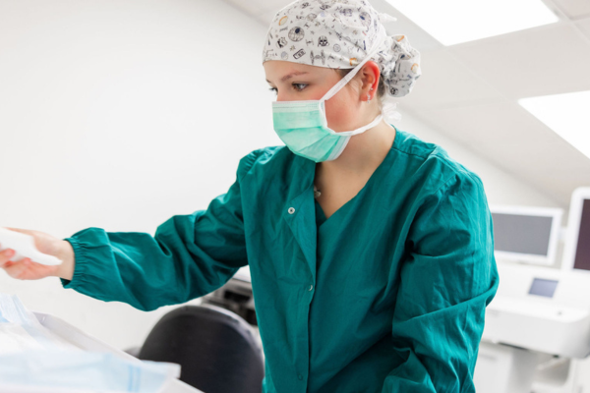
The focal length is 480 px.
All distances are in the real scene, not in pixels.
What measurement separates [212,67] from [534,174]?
3.34m

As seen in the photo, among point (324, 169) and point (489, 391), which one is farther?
point (489, 391)

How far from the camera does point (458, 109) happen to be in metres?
3.54

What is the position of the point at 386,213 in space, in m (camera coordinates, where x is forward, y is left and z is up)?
(0.91, -0.18, -0.03)

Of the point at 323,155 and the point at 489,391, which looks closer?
the point at 323,155

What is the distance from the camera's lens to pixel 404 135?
102 centimetres

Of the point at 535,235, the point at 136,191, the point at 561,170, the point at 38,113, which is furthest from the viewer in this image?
the point at 561,170

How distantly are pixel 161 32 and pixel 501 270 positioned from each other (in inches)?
94.8

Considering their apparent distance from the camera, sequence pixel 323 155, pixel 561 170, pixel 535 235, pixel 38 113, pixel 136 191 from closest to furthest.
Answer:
pixel 323 155, pixel 38 113, pixel 136 191, pixel 535 235, pixel 561 170

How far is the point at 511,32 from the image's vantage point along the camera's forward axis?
7.92ft

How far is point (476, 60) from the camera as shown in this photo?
2.78 m

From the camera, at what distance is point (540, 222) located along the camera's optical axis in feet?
9.35

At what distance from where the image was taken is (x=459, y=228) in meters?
0.83

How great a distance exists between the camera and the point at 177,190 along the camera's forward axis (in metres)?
2.56

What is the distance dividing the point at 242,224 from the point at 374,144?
35cm

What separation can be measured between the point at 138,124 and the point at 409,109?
2.23 meters

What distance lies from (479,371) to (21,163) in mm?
2409

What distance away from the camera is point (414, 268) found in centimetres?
83

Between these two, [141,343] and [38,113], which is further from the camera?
[141,343]

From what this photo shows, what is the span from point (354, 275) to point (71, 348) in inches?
19.8

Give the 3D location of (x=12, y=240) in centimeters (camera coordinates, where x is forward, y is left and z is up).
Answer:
(72, 43, -7)

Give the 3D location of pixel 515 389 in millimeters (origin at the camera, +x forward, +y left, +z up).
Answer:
(2438, -1133, -992)

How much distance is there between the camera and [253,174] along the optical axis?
108 cm
